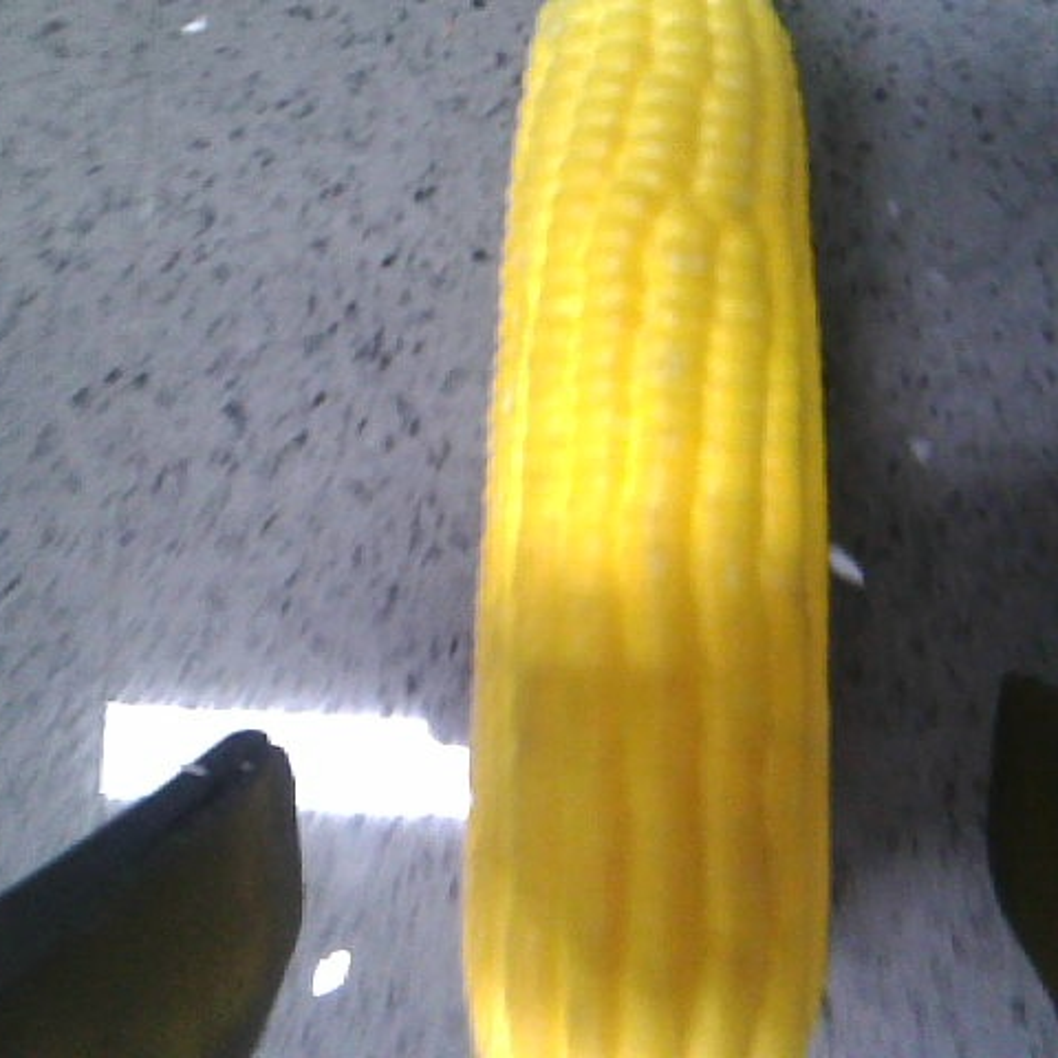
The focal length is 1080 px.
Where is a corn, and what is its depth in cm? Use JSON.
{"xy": [649, 838], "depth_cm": 13.3}
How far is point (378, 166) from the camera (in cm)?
18.7
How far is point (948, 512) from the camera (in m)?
0.18
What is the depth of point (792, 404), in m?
0.14
